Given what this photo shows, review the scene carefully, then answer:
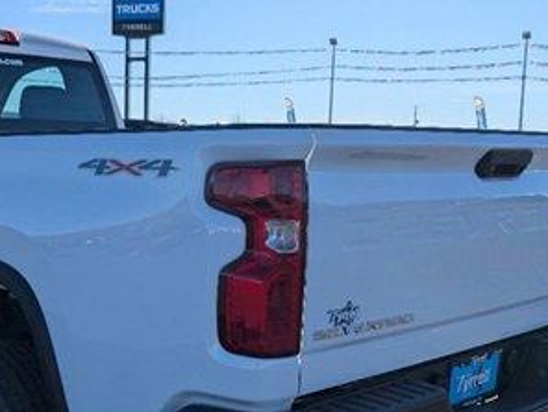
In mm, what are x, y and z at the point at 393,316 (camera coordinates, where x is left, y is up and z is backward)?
(-355, -336, -2742)

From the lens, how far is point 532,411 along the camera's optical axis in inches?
126

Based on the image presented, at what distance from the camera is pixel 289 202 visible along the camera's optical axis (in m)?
2.39

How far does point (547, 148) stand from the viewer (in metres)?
3.45

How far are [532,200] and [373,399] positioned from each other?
117 centimetres

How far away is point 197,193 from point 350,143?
464 mm

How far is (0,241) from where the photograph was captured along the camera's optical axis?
290 cm

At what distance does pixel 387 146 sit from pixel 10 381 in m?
1.46

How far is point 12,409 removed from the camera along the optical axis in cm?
287

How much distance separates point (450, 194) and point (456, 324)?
0.44 m

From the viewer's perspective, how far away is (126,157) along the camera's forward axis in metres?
2.57

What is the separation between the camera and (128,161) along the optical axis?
2.56m

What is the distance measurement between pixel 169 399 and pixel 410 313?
82 centimetres

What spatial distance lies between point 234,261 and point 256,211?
0.14 meters

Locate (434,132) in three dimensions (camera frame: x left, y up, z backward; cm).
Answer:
(-49, 23, -294)

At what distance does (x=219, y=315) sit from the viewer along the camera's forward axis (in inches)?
92.7

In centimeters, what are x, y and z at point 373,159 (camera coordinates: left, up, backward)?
(-28, 13, -264)
